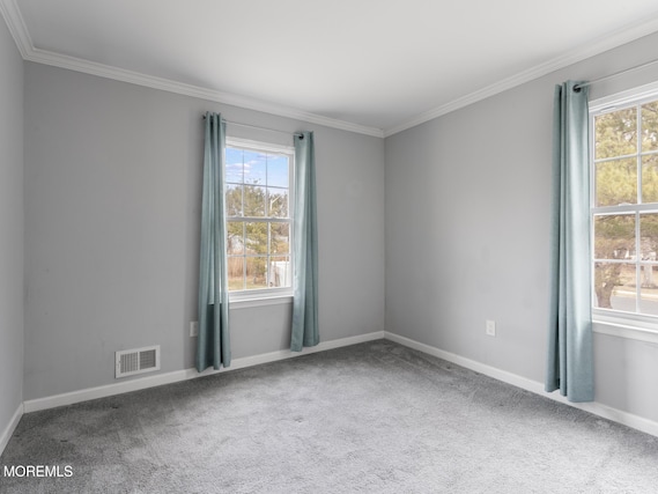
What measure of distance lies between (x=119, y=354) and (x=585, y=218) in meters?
3.62

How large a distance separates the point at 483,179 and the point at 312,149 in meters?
1.72

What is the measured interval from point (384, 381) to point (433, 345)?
92 centimetres

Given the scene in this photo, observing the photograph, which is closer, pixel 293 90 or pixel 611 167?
pixel 611 167

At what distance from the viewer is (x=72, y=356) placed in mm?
2725

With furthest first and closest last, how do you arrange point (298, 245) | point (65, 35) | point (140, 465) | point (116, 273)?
point (298, 245) → point (116, 273) → point (65, 35) → point (140, 465)

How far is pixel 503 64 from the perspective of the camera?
2837 mm

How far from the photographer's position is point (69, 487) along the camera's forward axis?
1811mm

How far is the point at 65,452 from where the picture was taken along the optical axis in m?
2.10

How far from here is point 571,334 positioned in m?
2.54

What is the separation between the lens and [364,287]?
4405 millimetres

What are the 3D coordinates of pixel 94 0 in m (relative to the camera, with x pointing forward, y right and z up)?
(2.08, -1.34, 1.41)

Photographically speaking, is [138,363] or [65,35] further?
[138,363]

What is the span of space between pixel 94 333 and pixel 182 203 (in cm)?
123

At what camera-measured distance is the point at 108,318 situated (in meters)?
2.87

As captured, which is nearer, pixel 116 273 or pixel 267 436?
pixel 267 436

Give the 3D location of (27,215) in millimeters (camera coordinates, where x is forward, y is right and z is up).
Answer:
(2575, -2134, 220)

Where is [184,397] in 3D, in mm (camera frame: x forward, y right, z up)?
(2844, -1127, -1171)

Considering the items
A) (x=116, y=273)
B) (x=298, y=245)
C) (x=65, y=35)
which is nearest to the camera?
(x=65, y=35)

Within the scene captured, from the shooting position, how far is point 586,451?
7.00ft

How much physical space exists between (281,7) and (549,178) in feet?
7.45

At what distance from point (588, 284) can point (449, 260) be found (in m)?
1.29

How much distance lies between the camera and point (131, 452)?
2.10 metres
